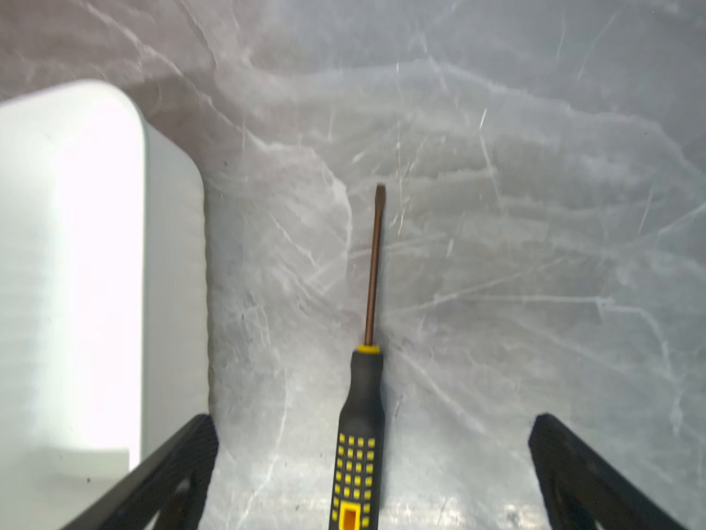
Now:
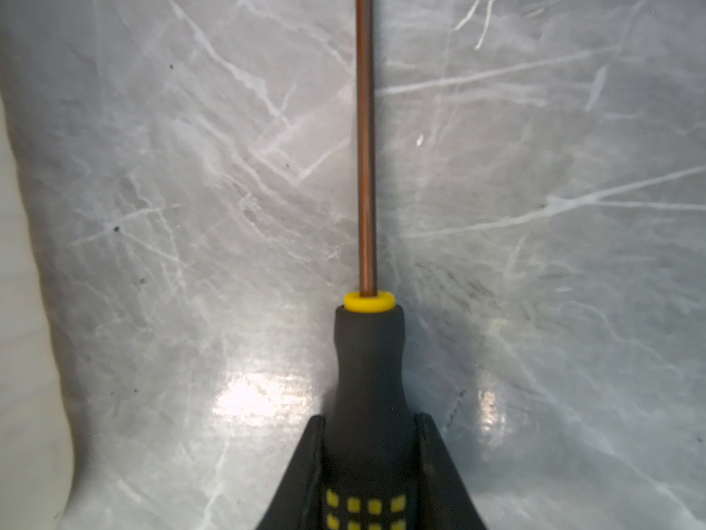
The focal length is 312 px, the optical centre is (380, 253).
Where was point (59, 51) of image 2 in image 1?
[229, 242]
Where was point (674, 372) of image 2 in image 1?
[508, 383]
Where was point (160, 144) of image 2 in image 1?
[265, 278]
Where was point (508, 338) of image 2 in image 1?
[422, 366]
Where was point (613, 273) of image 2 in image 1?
[469, 331]
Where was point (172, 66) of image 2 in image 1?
[273, 246]
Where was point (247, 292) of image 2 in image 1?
[298, 345]
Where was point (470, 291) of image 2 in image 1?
[402, 342]
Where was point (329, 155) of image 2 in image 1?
[336, 280]
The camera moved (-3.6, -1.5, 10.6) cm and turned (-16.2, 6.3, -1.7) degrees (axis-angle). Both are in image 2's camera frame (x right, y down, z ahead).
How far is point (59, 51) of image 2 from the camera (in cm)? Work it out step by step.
In image 1: (229, 242)
Lens distortion: small, but non-square pixels can throw off triangulation
Depth by eye ≈ 8.9 cm
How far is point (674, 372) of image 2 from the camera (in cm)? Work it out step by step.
In image 1: (508, 383)
Lens distortion: small, but non-square pixels can throw off triangulation
Depth by eye ≈ 9.1 cm
